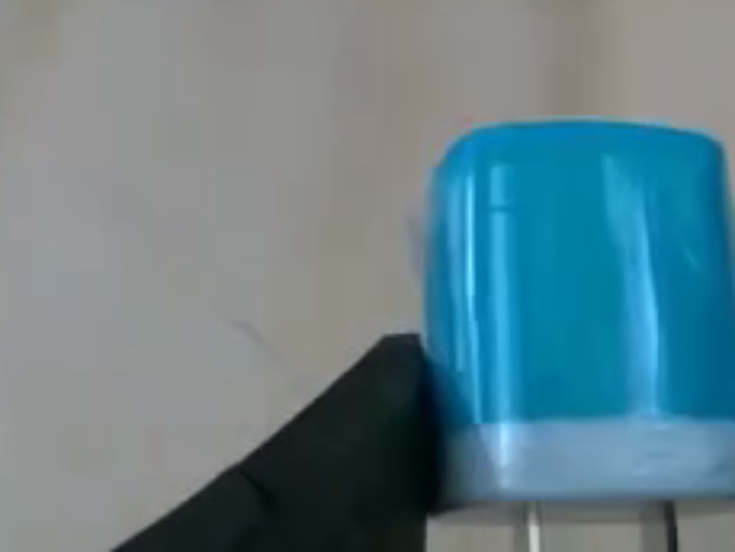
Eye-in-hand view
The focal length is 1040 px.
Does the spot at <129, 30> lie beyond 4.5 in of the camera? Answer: Yes.
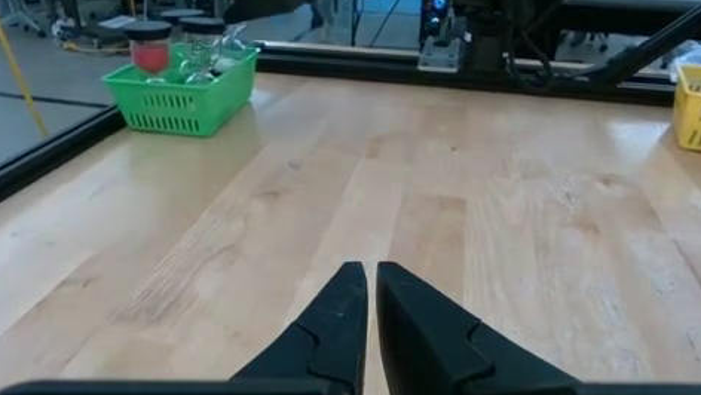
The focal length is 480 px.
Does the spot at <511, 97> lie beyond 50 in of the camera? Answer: No.
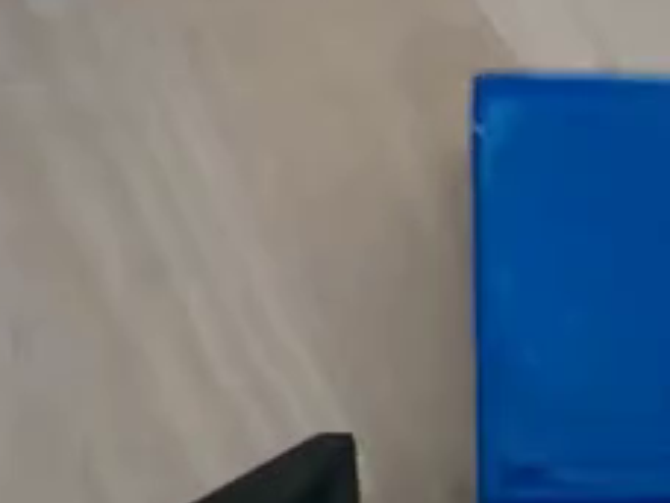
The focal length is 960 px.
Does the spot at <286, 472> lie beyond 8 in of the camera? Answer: No.
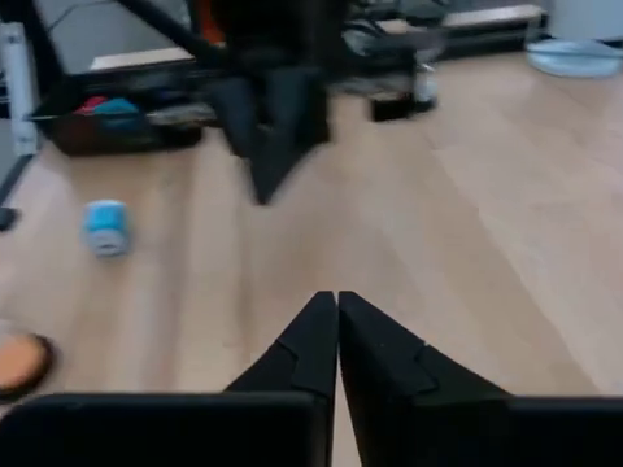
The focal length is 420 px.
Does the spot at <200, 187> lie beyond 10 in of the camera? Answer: Yes.
